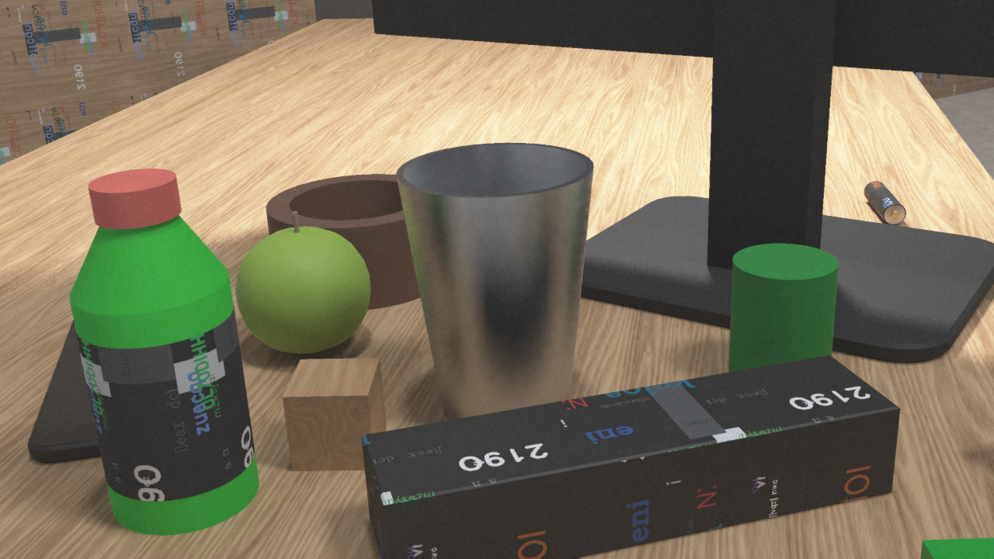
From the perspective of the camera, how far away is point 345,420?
0.437 m

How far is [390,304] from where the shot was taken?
1.979 ft

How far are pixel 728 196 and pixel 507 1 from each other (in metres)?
0.185

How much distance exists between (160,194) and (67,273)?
1.087ft

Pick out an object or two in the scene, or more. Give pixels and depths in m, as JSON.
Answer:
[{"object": "cube", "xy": [332, 412], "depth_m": 0.436}, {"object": "cup", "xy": [498, 269], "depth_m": 0.428}]

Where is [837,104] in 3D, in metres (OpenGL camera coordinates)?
(0.310, 0.160, -0.998)

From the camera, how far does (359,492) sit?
43.0 cm

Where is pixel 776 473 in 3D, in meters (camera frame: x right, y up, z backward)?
(0.100, -0.070, -0.394)

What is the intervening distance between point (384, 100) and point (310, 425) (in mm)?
704

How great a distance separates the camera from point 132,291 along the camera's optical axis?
37.6 cm

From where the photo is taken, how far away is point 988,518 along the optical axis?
1.297 ft

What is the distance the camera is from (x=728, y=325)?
554 millimetres

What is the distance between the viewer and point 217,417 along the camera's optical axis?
0.402 metres

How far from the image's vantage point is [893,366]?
1.671 feet

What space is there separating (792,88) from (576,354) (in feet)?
0.567

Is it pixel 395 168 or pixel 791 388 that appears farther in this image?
pixel 395 168

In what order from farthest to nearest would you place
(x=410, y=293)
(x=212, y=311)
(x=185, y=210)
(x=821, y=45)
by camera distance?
(x=185, y=210) > (x=410, y=293) > (x=821, y=45) > (x=212, y=311)

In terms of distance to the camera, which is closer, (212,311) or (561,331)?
(212,311)
